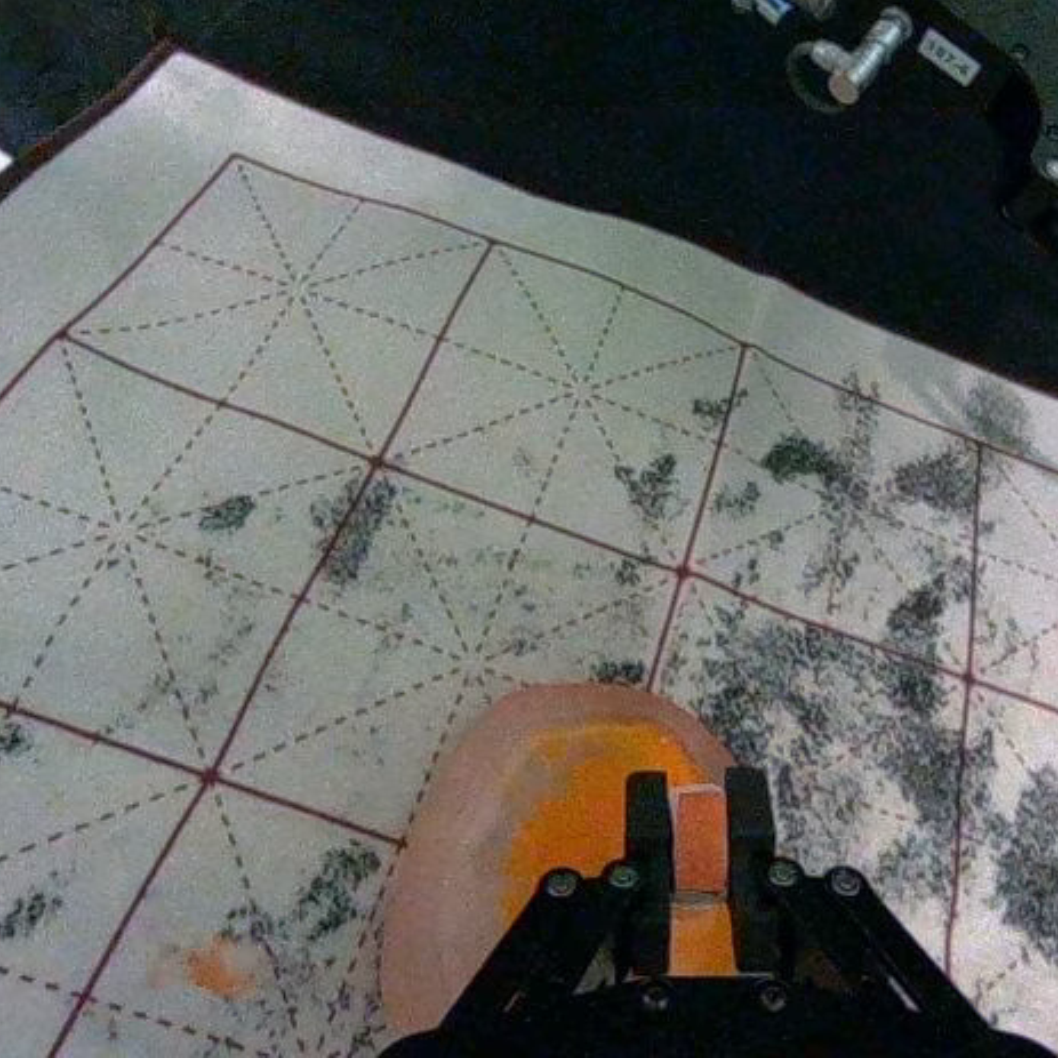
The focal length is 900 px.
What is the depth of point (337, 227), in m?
0.311
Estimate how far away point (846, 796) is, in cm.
25.7
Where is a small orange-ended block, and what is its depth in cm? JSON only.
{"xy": [700, 816], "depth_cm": 15.5}
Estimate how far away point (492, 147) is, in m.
0.350
